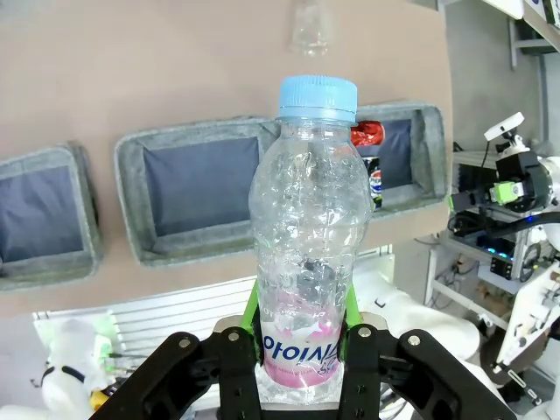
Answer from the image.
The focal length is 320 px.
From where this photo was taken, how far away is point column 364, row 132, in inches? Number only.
23.4
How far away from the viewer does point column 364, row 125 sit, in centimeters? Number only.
59.9
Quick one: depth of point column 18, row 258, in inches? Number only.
18.3
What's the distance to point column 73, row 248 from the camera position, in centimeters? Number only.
50.3
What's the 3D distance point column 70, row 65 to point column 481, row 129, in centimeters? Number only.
244.7
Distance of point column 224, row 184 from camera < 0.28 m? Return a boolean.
False
